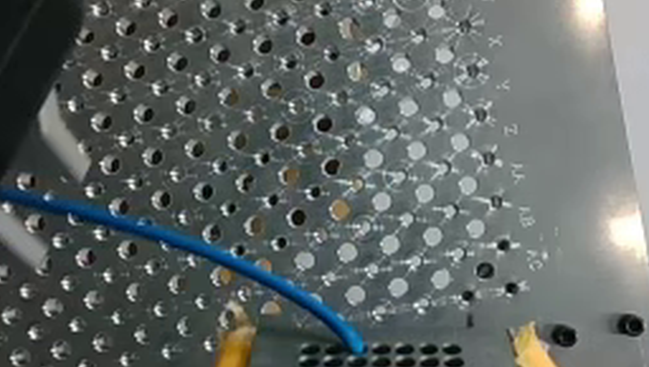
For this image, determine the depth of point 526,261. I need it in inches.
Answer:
About 13.3 in
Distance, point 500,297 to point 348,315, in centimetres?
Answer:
About 7.0 cm
